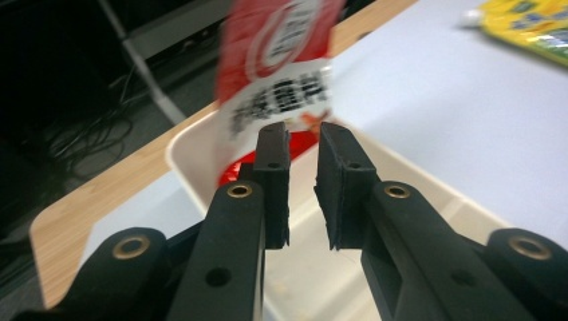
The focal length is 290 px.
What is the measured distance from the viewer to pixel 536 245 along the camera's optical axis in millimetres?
61

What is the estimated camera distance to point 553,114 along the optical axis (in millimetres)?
294

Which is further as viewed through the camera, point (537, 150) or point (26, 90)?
point (26, 90)

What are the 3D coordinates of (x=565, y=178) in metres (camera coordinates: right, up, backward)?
(0.241, -0.015, -0.247)

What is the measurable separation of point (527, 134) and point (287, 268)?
10.48 inches

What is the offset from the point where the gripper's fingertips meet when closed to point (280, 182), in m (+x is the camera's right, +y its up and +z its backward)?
(-0.006, -0.011, 0.023)

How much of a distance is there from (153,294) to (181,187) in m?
0.275

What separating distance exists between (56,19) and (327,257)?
4.850 ft

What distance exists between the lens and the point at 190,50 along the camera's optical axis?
2.023m

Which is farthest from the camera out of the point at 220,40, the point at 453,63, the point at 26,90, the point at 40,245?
the point at 220,40

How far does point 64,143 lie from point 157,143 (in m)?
1.525

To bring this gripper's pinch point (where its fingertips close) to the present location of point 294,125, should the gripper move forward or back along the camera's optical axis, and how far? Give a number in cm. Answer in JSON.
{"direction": "forward", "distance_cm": 13.6}

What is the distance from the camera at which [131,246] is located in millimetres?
62

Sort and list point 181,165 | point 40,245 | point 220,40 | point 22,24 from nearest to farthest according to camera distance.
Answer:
point 181,165 < point 40,245 < point 22,24 < point 220,40

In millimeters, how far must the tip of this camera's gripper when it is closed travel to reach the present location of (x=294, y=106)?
139

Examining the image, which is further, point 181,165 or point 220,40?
point 220,40

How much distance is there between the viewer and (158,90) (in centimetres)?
160.0

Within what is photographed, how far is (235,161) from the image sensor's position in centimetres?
21.8

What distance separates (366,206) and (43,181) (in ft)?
5.308

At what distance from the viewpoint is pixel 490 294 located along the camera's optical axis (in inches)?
1.87

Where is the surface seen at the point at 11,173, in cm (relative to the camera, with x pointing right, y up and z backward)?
(-109.9, -5.0, -116.3)

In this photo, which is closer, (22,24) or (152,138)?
(22,24)

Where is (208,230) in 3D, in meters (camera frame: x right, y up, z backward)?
(-0.016, -0.015, -0.063)

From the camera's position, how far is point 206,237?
0.061m

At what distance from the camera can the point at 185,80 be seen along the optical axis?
1.762 m

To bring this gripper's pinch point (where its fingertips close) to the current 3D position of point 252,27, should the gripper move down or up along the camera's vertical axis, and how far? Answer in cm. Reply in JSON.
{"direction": "up", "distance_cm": 7.2}

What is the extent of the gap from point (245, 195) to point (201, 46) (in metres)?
2.202
